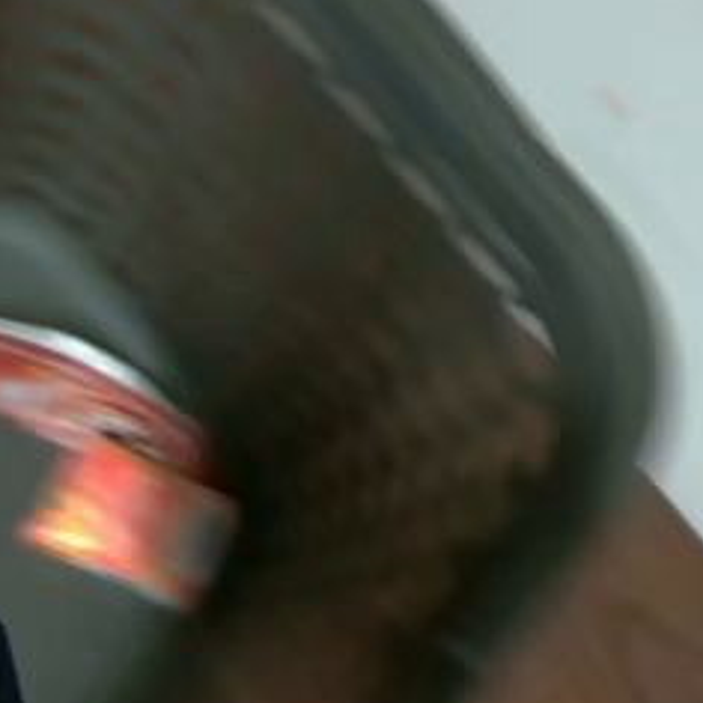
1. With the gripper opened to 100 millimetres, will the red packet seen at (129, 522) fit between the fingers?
Yes.
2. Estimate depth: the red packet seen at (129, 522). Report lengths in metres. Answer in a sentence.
Looking through the camera, the red packet seen at (129, 522) is about 0.422 metres away.
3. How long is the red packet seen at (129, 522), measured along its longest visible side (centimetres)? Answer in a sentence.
The physical length of the red packet seen at (129, 522) comes to roughly 8.0 centimetres.
